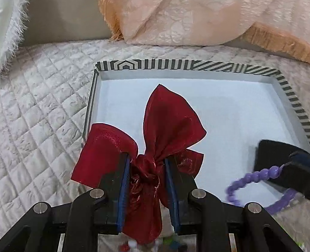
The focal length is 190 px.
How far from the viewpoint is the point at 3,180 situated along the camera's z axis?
0.18 metres

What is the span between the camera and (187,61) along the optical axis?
267 millimetres

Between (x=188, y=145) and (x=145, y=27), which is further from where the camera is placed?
(x=145, y=27)

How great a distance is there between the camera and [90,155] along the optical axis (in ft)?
0.40

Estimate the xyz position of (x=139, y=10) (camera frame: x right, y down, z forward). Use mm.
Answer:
(-26, -212, 295)

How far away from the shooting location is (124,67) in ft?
0.87

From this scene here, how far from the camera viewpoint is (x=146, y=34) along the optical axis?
13.28 inches

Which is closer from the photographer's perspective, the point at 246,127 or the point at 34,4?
the point at 246,127

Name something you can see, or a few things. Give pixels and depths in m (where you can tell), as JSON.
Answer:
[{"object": "purple bead bracelet", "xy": [246, 180]}, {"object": "dark red satin bow", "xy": [169, 123], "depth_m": 0.120}]

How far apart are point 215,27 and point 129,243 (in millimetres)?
376

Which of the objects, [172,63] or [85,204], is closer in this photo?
[85,204]

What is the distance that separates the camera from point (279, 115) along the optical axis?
0.27 meters

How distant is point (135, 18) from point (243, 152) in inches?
11.63

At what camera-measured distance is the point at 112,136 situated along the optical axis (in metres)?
0.12

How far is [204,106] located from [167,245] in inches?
7.56

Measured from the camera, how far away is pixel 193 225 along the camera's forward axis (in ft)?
0.22

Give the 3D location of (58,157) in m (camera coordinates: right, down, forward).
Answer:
(-0.122, 0.041, 0.212)

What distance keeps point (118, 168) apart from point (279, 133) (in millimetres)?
266
